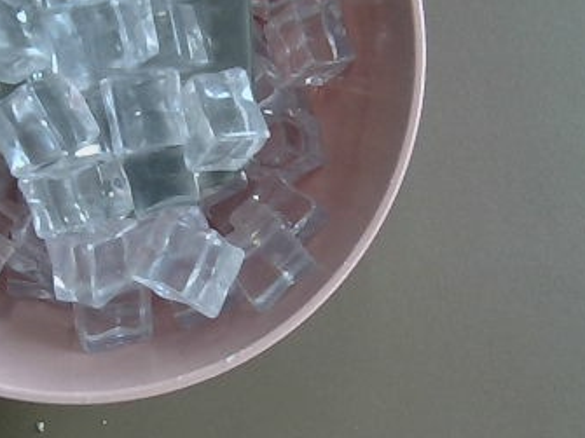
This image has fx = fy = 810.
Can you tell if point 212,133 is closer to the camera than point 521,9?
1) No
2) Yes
2)
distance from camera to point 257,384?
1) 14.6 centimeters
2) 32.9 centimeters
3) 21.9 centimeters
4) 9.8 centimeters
2)
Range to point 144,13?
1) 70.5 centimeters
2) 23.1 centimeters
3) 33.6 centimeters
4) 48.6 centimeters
2)
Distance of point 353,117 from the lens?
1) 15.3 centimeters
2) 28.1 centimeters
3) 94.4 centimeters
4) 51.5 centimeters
2)
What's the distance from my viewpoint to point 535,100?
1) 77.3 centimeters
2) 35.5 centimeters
2)
